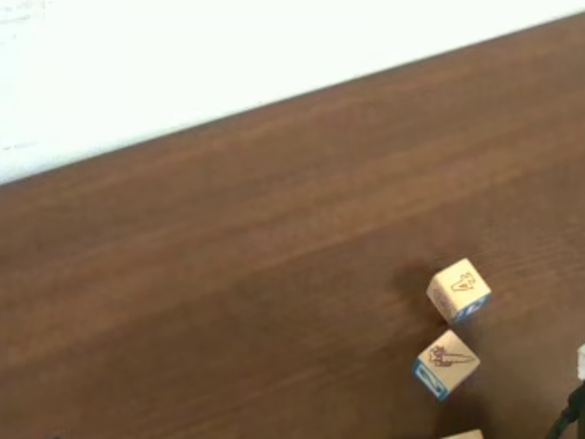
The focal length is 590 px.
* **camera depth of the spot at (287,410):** 15.2 in
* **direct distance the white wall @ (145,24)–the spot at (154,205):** 5.2 in
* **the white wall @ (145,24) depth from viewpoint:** 16.7 in
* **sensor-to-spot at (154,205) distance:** 18.7 in
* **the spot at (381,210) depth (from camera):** 18.3 in
